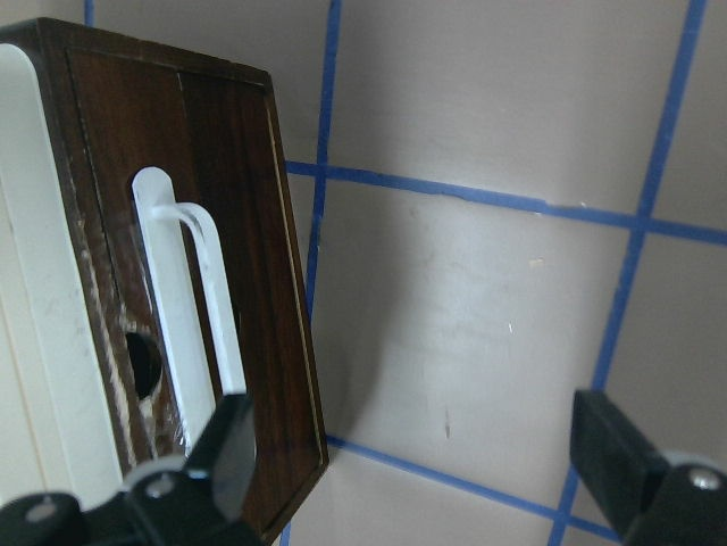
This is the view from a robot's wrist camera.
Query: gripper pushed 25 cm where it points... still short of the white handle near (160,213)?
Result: No.
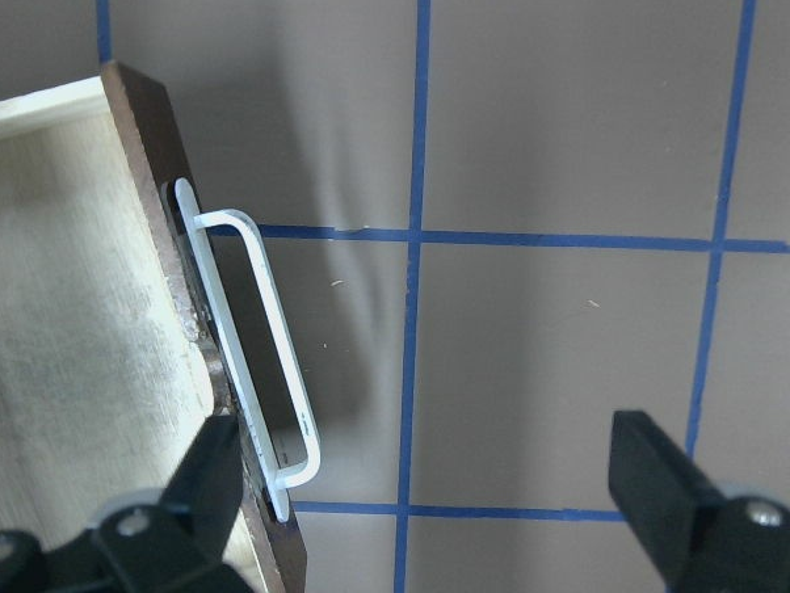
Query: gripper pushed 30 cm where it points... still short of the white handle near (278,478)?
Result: No.
